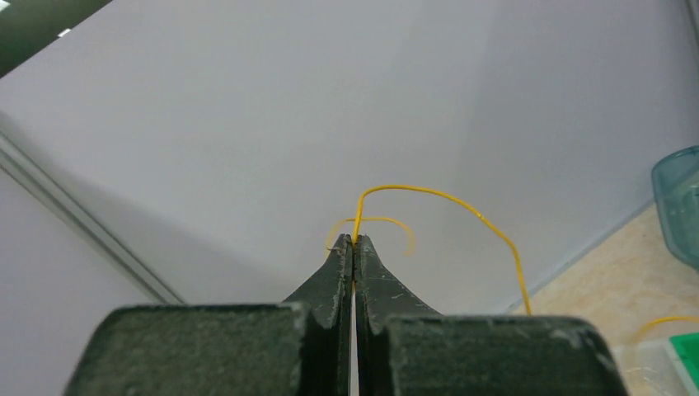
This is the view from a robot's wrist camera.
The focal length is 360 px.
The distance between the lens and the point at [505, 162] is 75.5 cm.
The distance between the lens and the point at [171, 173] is 63.1 cm.
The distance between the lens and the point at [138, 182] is 62.3 cm.
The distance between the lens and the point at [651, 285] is 67.1 cm.
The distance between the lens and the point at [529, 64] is 71.1 cm.
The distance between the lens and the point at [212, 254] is 68.1 cm.
